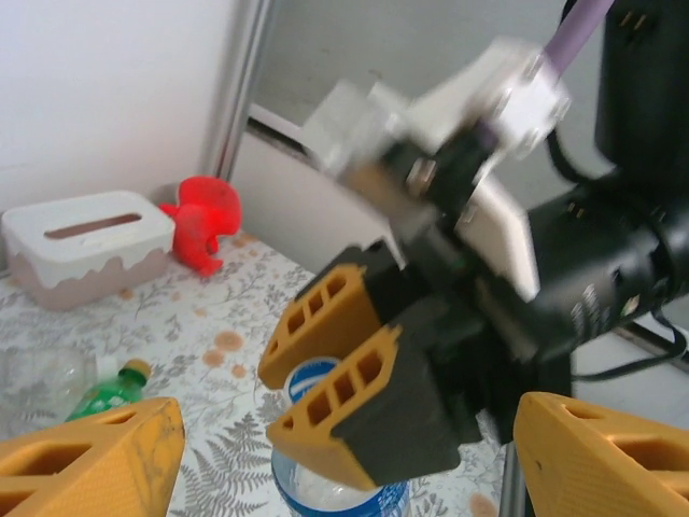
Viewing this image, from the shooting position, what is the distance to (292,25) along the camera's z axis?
0.77 m

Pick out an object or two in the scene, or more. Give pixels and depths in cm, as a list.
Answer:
- bottle [324,499]: 17.4 cm

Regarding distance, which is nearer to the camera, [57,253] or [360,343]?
[360,343]

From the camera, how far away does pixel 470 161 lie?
0.10 meters

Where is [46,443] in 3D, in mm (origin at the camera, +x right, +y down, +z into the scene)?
(-50, 32, 72)

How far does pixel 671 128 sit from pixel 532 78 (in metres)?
0.06

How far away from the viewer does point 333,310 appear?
0.561 ft

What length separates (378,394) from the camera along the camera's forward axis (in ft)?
0.42

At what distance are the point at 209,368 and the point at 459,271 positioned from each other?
487 mm

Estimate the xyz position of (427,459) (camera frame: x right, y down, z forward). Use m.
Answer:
(0.030, 0.069, 0.145)

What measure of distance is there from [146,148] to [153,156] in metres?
0.03

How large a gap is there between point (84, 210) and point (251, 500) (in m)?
0.44

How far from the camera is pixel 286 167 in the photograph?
91.5 cm

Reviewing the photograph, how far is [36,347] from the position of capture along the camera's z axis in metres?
0.49

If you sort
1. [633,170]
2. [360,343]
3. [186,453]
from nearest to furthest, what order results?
[633,170] < [360,343] < [186,453]

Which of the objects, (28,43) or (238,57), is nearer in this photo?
(28,43)

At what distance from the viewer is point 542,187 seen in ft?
2.19

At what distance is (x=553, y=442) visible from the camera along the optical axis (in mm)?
77
